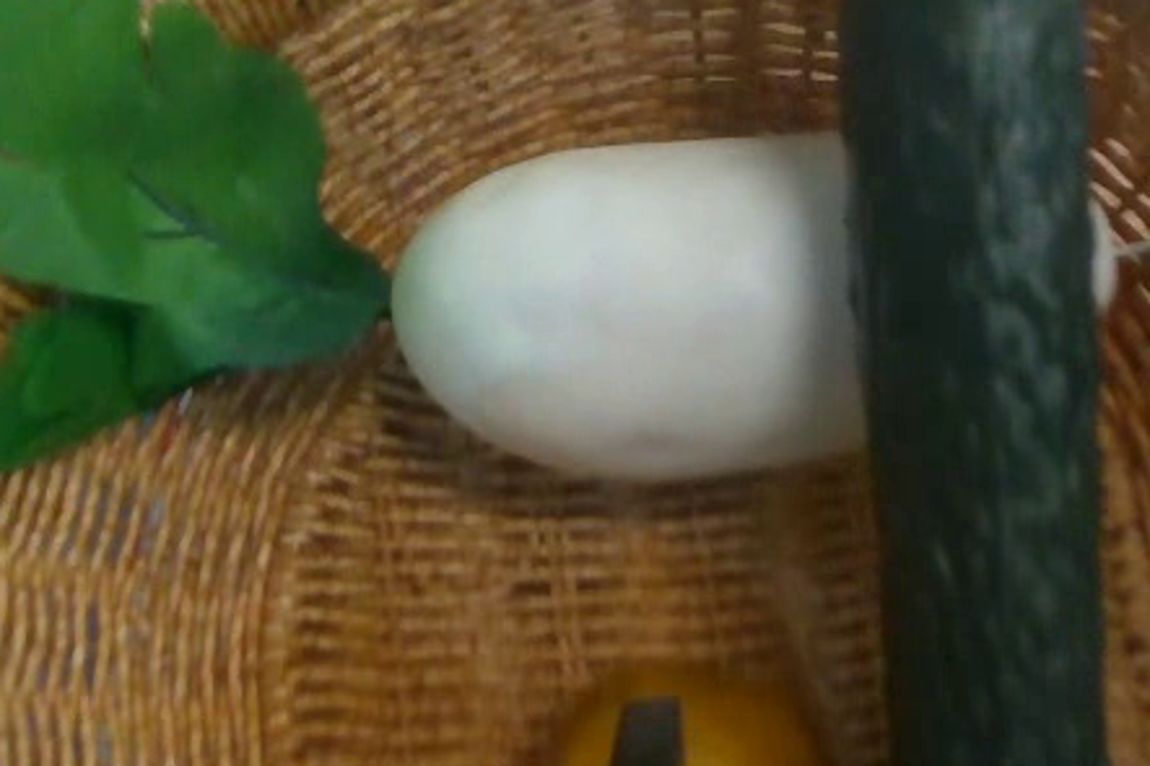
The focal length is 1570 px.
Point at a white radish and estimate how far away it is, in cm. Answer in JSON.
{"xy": [626, 312], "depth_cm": 26.2}
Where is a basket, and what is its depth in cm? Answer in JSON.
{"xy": [286, 590], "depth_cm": 30.8}
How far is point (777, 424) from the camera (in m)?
0.270
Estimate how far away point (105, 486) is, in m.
0.297
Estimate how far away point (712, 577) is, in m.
0.303
